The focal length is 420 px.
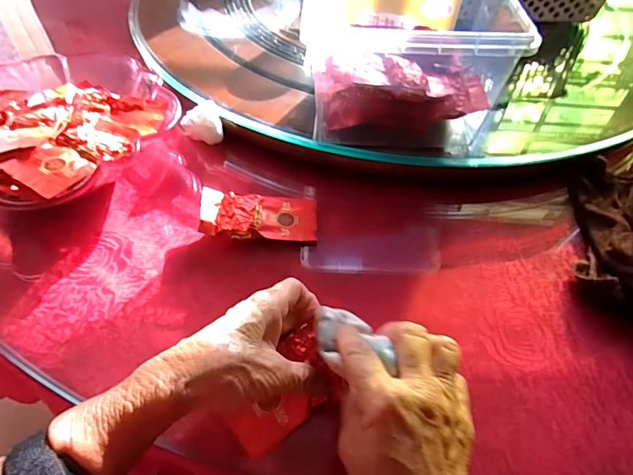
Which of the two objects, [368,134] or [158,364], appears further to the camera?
[368,134]

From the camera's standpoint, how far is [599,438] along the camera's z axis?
0.982ft

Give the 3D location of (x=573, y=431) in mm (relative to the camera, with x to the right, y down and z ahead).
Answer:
(187, 141, 302)

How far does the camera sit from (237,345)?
0.249m

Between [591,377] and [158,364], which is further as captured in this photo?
[591,377]

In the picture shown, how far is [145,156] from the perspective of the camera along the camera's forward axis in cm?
49.1

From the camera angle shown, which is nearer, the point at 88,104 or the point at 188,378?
the point at 188,378

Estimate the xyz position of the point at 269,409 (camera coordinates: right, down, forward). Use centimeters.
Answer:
(-3.4, 12.3, 29.7)

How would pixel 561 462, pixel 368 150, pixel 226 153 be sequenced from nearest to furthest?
pixel 561 462
pixel 368 150
pixel 226 153

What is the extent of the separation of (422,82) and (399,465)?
1.052 feet

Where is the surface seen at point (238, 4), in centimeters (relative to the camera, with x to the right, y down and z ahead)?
(-12.1, -36.4, 64.8)

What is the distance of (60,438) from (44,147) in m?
0.283

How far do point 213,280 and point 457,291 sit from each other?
0.737 feet

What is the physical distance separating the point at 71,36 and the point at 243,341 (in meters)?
1.762

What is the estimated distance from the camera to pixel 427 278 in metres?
0.395

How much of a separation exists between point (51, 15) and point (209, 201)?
1583 mm

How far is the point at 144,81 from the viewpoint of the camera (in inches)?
19.06

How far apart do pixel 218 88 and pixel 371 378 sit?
0.388m

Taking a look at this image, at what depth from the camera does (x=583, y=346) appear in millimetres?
349

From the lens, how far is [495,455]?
0.968 feet

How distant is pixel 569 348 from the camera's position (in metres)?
0.346

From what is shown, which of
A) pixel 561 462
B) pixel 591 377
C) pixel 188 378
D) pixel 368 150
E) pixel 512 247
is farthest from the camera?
pixel 368 150

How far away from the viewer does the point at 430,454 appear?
0.739ft
